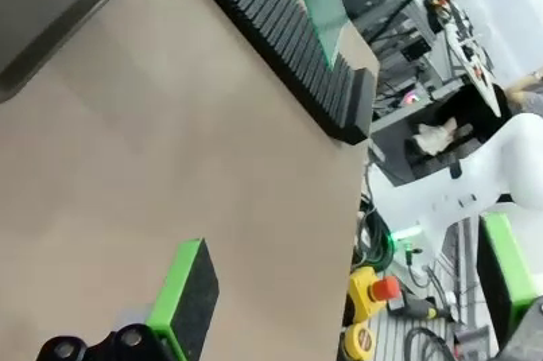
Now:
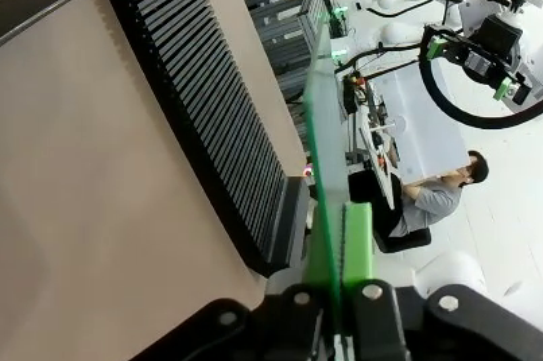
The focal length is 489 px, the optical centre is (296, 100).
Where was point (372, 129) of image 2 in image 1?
[462, 44]
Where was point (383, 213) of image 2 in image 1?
[494, 124]
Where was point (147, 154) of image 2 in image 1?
[228, 54]
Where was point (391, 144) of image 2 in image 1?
[483, 54]
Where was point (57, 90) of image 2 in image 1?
[156, 18]
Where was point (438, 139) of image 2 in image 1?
[525, 39]
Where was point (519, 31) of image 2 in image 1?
out of view
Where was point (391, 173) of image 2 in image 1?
[492, 83]
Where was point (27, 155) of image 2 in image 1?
[145, 56]
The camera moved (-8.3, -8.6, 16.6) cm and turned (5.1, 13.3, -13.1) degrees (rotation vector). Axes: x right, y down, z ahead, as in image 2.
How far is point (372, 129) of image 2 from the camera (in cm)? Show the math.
Same point in image 1: (462, 44)
Lens distortion: too large to triangulate
Estimated depth ≈ 253.9 cm
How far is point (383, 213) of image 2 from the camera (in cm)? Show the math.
Same point in image 1: (494, 124)
Lens distortion: too large to triangulate
Estimated depth ≈ 305.9 cm
